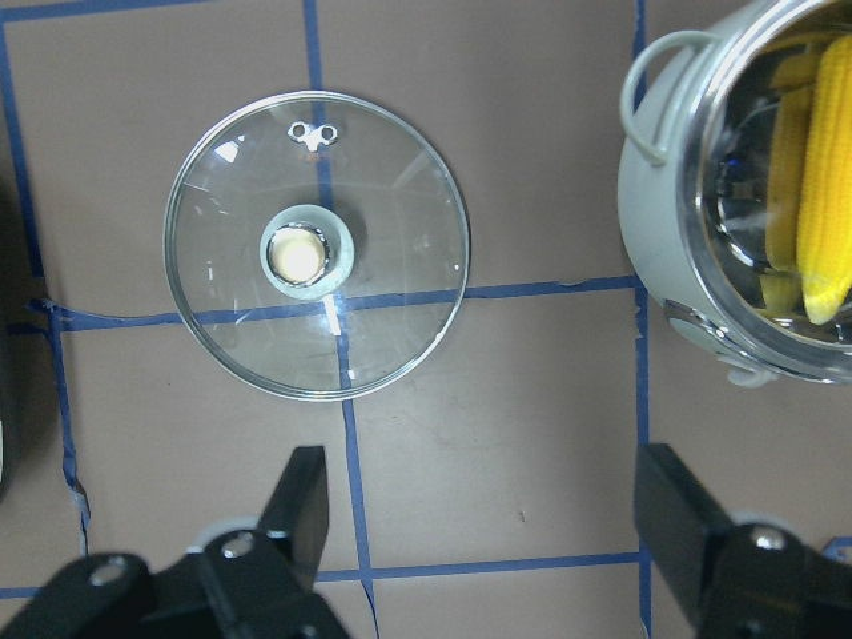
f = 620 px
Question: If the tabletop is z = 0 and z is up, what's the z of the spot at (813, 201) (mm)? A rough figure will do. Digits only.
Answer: 83

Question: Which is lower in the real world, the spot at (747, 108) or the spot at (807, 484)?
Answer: spot at (807, 484)

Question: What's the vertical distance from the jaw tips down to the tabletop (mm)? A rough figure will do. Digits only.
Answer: 335

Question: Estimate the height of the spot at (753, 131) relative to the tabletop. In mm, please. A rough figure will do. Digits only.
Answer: 39

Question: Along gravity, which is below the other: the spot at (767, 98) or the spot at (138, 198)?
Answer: spot at (138, 198)

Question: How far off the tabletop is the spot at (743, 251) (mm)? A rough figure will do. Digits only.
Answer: 42

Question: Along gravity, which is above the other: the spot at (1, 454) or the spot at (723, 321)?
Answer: spot at (723, 321)

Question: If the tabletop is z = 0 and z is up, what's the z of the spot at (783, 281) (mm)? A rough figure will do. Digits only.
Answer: 51

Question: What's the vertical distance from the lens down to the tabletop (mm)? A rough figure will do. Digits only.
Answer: 485

